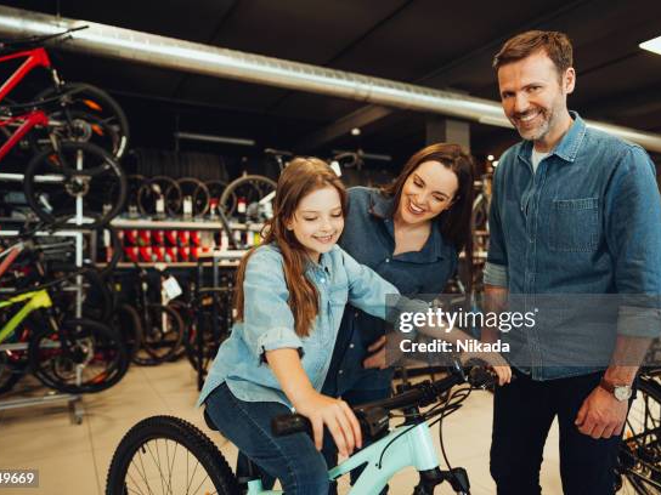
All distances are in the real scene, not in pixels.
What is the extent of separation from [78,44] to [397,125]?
559 centimetres

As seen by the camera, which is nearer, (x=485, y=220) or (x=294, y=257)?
(x=294, y=257)

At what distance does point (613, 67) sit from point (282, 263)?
20.6 ft

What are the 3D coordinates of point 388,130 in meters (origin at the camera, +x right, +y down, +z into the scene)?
(1.04, -2.13, 8.52)

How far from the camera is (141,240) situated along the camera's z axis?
6.28 meters

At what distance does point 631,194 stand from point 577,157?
0.17m

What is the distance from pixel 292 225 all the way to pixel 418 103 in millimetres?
4689

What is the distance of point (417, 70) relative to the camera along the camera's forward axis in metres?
5.81

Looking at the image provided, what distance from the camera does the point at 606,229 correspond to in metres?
1.13

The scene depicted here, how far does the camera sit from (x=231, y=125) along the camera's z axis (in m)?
7.93

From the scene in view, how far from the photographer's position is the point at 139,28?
4588 mm

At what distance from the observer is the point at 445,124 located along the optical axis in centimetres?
638

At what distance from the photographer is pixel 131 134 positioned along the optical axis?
7913mm

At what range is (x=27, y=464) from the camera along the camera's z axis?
8.59 ft

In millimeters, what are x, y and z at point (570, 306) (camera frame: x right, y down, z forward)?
(604, 148, 1196)

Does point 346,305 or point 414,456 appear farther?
point 346,305

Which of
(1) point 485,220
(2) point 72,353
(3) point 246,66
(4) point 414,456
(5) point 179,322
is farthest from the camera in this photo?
(1) point 485,220

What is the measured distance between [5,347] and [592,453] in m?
3.55

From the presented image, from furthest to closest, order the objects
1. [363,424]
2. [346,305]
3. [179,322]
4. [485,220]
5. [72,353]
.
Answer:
[485,220], [179,322], [72,353], [346,305], [363,424]

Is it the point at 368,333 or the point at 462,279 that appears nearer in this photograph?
the point at 368,333

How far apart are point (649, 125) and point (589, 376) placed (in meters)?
9.00

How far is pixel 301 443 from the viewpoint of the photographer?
112 cm

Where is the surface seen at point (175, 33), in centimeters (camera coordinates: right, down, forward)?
(-155, -215, 466)
